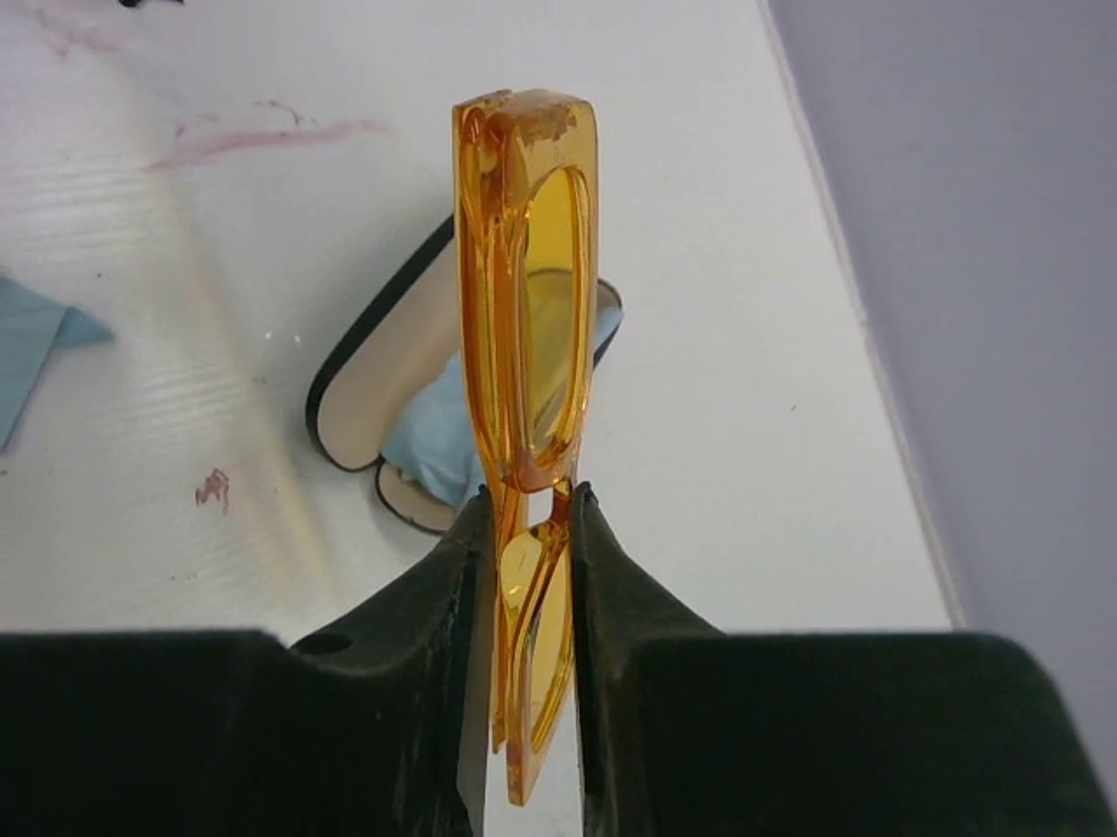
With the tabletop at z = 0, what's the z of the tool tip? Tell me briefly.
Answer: The tips are 18.6 cm up.
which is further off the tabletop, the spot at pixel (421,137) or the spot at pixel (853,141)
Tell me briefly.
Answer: It's the spot at pixel (853,141).
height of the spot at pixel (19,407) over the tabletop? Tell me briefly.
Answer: Its height is 0.0 cm.
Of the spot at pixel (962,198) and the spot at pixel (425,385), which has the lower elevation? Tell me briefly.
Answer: The spot at pixel (425,385) is lower.
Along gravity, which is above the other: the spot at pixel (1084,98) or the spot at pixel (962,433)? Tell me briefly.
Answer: It's the spot at pixel (1084,98).
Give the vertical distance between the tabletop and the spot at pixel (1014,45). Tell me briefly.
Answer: It's 14.5 cm up.
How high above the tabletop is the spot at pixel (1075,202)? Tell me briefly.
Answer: Its height is 15.2 cm.
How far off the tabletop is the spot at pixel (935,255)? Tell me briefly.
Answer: Its height is 6.0 cm.
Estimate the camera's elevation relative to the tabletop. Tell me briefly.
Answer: The camera is at 31.6 cm.
